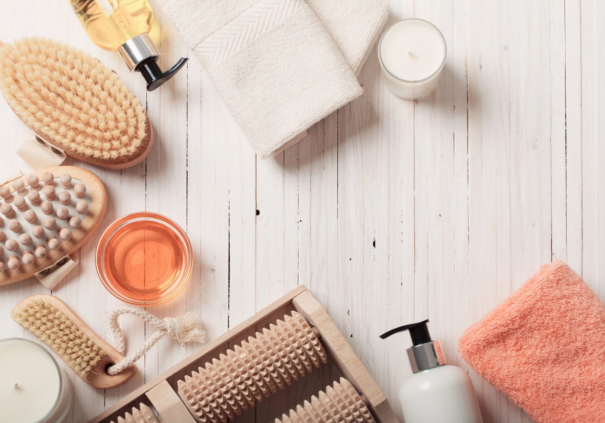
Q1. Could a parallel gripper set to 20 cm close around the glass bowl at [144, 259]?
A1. yes

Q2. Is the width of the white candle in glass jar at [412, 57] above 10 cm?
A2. no

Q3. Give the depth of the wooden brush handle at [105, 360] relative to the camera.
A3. 55.3 cm

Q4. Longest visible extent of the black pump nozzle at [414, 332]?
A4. 3.8 cm

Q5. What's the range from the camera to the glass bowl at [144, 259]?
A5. 55.3 cm

